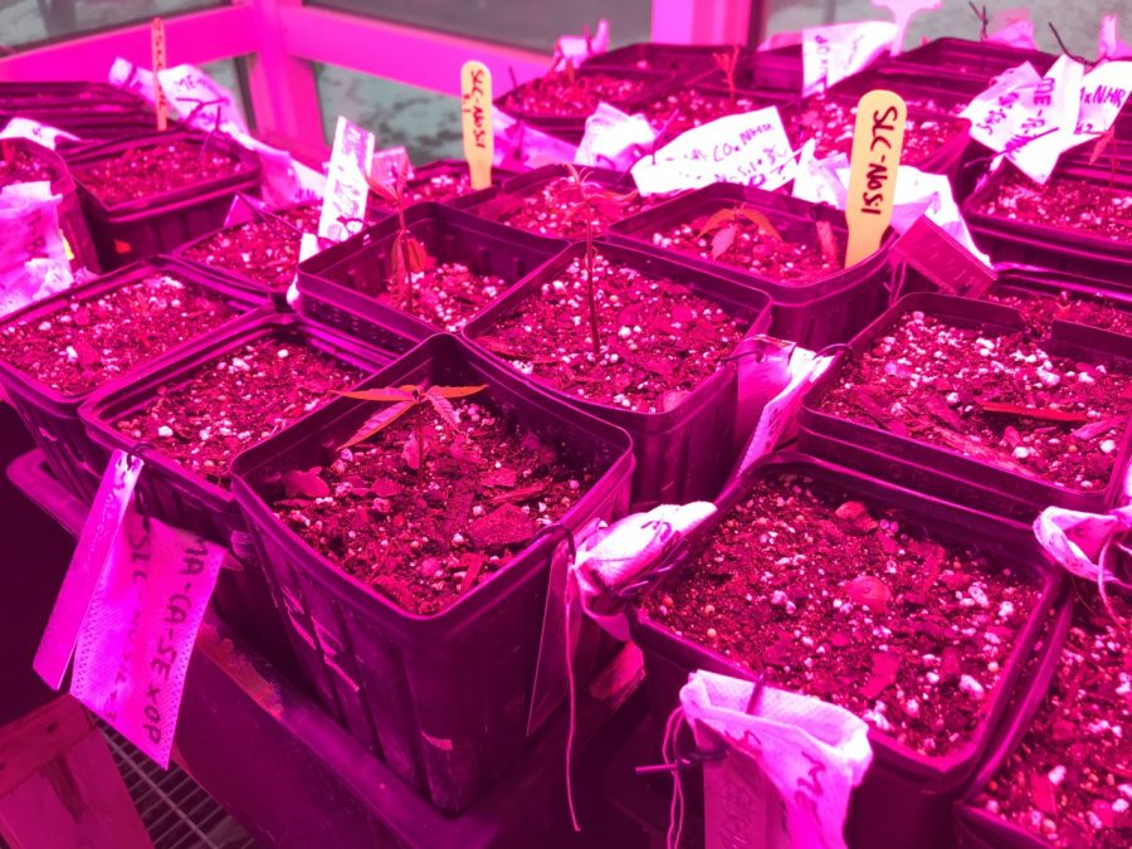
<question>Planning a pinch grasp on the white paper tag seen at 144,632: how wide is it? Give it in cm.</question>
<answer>4 cm wide.</answer>
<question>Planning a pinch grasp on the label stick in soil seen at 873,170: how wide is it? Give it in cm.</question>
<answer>2 cm wide.</answer>
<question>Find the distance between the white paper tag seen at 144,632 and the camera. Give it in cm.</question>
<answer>42 cm, roughly.</answer>
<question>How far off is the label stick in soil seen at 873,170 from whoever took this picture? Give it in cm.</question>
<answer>The depth is 48 cm.</answer>
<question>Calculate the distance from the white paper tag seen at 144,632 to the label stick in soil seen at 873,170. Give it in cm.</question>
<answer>My estimate is 33 cm.</answer>
